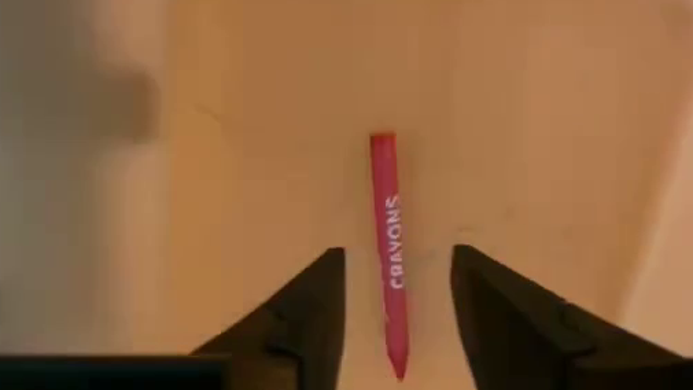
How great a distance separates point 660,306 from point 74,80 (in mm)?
205

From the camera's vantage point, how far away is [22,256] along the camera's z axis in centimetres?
16.0

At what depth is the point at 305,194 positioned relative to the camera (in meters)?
0.146

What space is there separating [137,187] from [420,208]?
0.094 meters

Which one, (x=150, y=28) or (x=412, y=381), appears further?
(x=412, y=381)

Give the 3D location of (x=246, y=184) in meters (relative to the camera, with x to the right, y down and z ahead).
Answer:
(-0.033, -0.003, 0.147)

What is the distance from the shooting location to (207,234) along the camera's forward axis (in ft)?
0.501

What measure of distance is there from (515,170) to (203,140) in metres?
0.099

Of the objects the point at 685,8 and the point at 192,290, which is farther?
the point at 192,290

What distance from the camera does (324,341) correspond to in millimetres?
73

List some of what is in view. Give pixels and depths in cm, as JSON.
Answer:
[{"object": "red crayon", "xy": [389, 247], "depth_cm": 13.6}]

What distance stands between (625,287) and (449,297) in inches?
2.25

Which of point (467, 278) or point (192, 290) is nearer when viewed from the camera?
point (467, 278)

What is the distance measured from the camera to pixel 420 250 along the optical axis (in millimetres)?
147

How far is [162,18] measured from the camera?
136mm

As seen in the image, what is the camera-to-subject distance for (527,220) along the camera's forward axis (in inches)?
5.54

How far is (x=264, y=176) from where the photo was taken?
145 mm

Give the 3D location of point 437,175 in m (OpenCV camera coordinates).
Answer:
(0.029, -0.006, 0.140)
